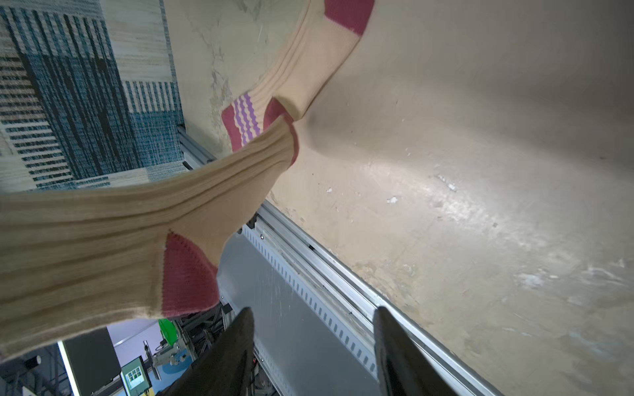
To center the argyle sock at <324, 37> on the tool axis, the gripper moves 0.009 m to the right and 0.120 m up.
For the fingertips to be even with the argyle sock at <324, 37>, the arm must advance 0.194 m.
